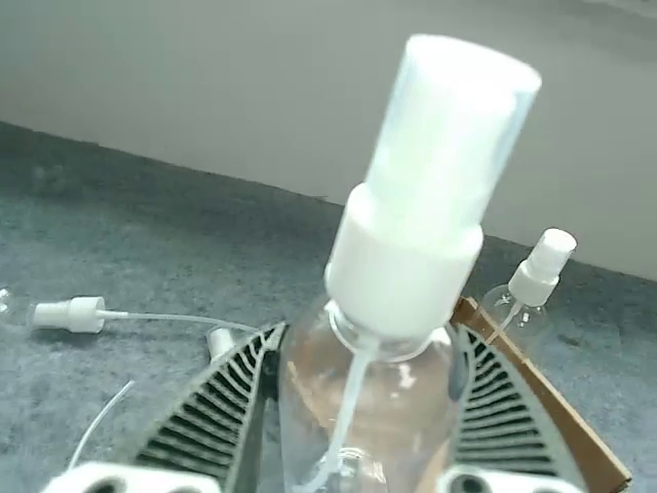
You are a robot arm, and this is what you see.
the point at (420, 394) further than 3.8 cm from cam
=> yes
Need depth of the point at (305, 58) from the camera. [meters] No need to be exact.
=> roughly 0.43 m
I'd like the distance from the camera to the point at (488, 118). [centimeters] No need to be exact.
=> roughly 7 cm
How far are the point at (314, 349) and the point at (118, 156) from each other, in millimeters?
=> roughly 472 mm
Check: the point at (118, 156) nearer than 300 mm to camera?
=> no
